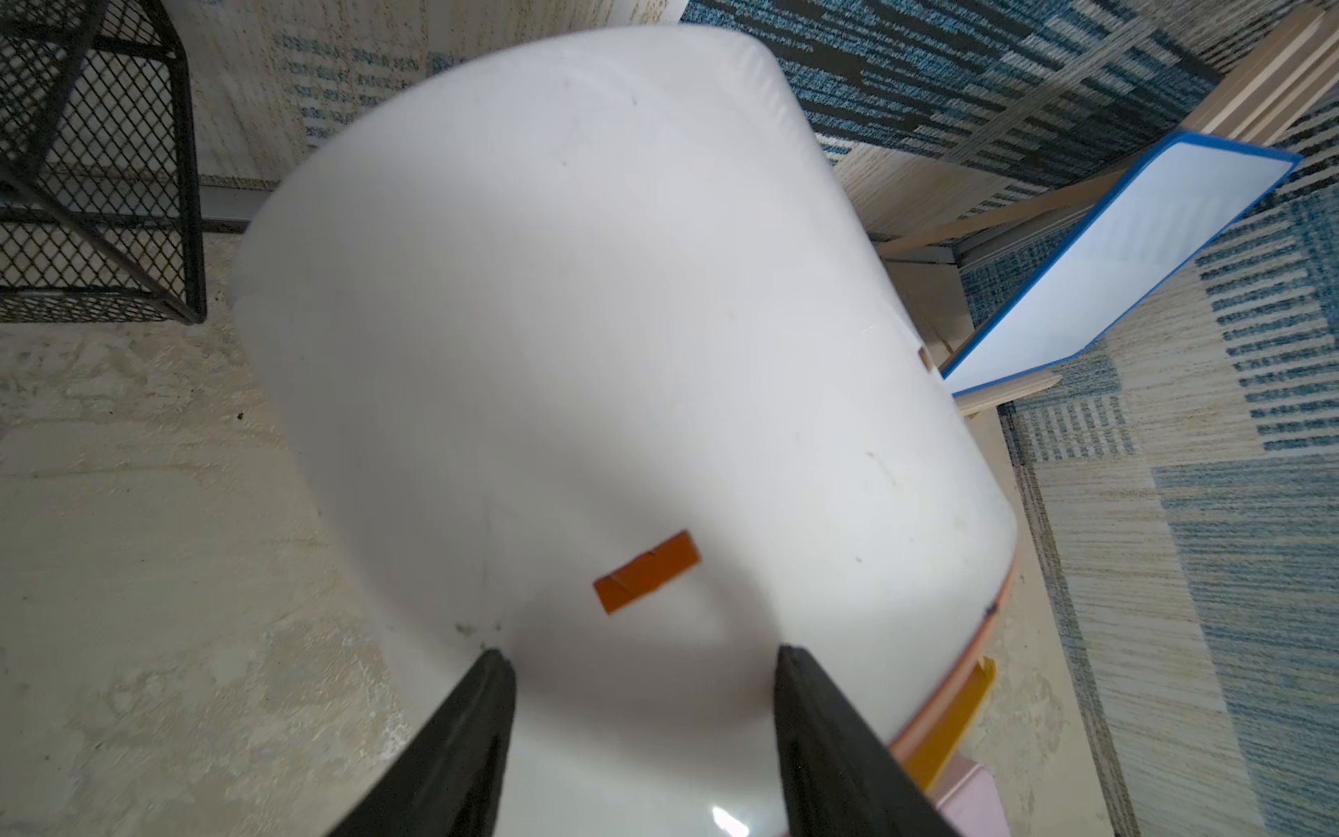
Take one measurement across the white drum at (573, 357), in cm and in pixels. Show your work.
Actual span ≈ 14.7 cm
Edge pixels: (427, 80), (773, 735)
Span in the image = √((773 − 427)² + (735 − 80)²) = 741 px
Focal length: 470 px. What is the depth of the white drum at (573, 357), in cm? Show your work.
Depth = focal length × actual span / span in the image = 470 × 14.7 / 741 = 9.3 cm
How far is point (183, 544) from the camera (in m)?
0.24
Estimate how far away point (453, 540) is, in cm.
9.8
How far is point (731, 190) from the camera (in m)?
0.12
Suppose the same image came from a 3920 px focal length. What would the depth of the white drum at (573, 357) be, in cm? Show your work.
Depth = focal length × actual span / span in the image = 3920 × 14.7 / 741 = 77.8 cm
